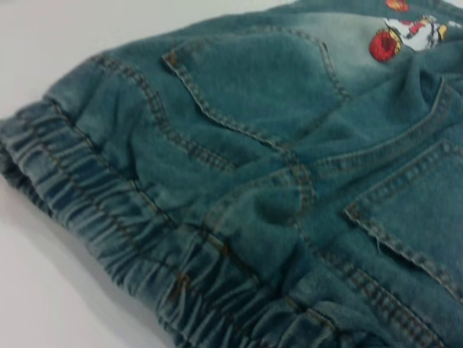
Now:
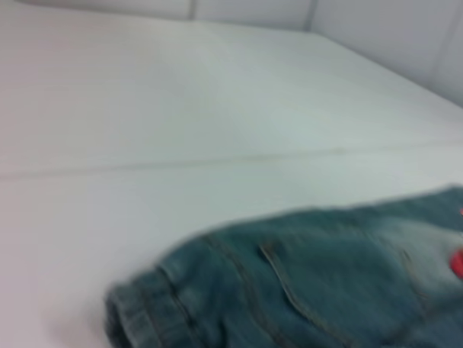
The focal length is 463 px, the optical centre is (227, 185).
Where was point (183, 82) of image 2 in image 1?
out of view
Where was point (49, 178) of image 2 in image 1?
out of view
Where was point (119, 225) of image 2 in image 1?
[5, 65]
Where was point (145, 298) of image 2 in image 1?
[35, 130]
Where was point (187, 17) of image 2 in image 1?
out of view
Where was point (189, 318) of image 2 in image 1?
[93, 144]
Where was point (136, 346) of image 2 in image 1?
[33, 178]
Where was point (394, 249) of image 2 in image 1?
[311, 42]
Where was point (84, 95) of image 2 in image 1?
out of view
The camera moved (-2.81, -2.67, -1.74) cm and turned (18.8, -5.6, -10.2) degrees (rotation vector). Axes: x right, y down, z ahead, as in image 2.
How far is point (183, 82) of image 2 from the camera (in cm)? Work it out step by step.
In image 1: out of view, so can't triangulate
Estimated depth ≈ 69.4 cm
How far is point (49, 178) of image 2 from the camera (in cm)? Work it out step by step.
In image 1: out of view, so can't triangulate
Estimated depth ≈ 40.5 cm
